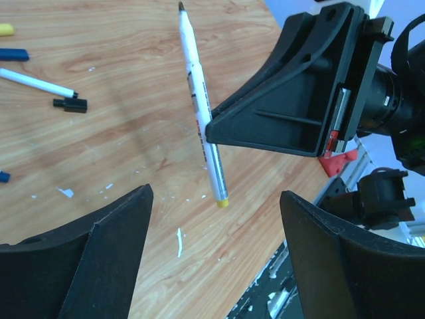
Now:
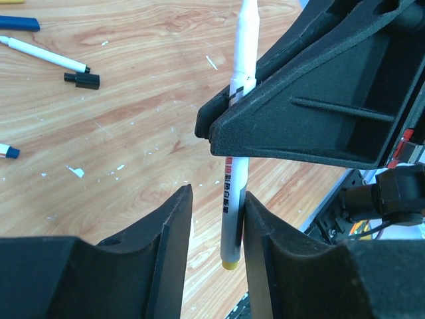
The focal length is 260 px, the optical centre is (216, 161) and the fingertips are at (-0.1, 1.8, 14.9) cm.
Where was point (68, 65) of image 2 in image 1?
[56, 91]
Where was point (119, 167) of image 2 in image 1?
[108, 186]
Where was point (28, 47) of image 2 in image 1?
[18, 76]
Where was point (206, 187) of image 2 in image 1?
[193, 202]
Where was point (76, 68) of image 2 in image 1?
[64, 93]
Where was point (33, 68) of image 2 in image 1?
[23, 96]
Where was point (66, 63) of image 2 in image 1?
[55, 89]
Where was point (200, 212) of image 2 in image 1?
[188, 226]
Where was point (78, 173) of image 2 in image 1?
[68, 194]
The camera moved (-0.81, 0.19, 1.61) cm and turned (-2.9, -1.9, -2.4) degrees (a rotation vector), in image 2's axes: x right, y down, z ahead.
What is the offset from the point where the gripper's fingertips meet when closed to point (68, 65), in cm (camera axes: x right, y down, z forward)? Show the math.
Match in image 1: (56, 91)
Lens distortion: small
Corrected for the turn = (56, 91) rotated by (2.9, 1.9, 2.4) degrees = (69, 72)
Disparity in y = 72 − 65 = 7 px, too small to triangulate
Depth ≈ 26.7 cm
Right of the camera ≈ -15.5 cm
Down from the camera ≈ -10.0 cm
Offset = (right, down, depth) − fingertips = (-15.5, -10.0, 26.7) − (-0.1, 1.8, 14.9) = (-15.4, -11.8, 11.8) cm
Between the fingers? no
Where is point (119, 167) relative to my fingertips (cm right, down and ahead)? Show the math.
Match in image 1: (108, 186)
Lens distortion: small
Corrected for the turn = (108, 186) rotated by (2.9, 1.9, 2.4) degrees = (118, 168)
Disparity in x = 118 − 119 = -1 px, too small to triangulate
Depth ≈ 27.7 cm
Right of the camera = (x − centre x) × depth ÷ focal length = (119 − 216) × 27.7 ÷ 260 = -10.3 cm
Down from the camera = (y − centre y) × depth ÷ focal length = (167 − 161) × 27.7 ÷ 260 = 0.6 cm
Offset = (right, down, depth) − fingertips = (-10.3, 0.6, 27.7) − (-0.1, 1.8, 14.9) = (-10.2, -1.2, 12.8) cm
Between the fingers? no
